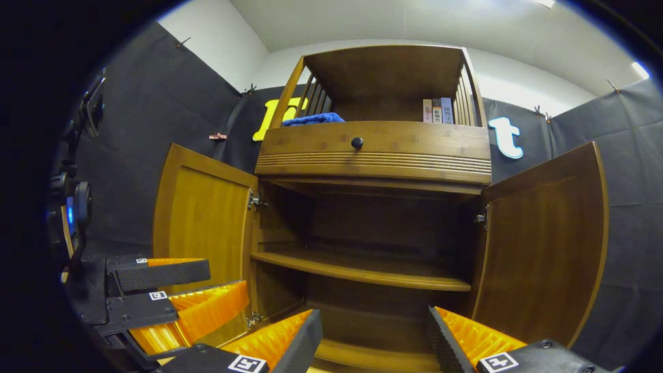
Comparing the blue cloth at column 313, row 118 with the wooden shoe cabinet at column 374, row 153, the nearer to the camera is the wooden shoe cabinet.
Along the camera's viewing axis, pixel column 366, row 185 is 46.1 centimetres out.
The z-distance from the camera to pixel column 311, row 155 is 51.0 centimetres.
